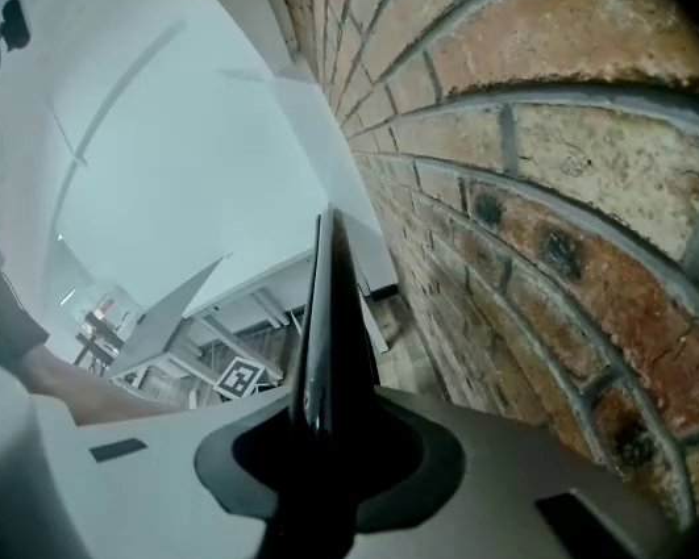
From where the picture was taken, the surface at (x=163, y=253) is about 1066 mm away.
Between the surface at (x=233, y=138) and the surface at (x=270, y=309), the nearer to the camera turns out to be the surface at (x=233, y=138).
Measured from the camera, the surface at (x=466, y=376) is 382 mm away.
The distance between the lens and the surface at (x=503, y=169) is 112 mm.
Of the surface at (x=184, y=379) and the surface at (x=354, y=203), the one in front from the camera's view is the surface at (x=354, y=203).
